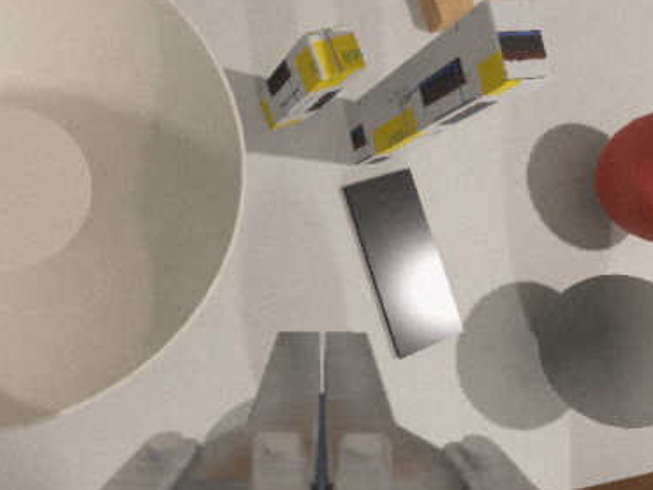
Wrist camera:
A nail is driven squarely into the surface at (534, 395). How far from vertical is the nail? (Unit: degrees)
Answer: 0
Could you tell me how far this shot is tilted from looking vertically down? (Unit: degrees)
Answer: 23
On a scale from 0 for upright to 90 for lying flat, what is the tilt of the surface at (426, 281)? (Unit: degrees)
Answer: 90
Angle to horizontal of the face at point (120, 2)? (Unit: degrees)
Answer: 51
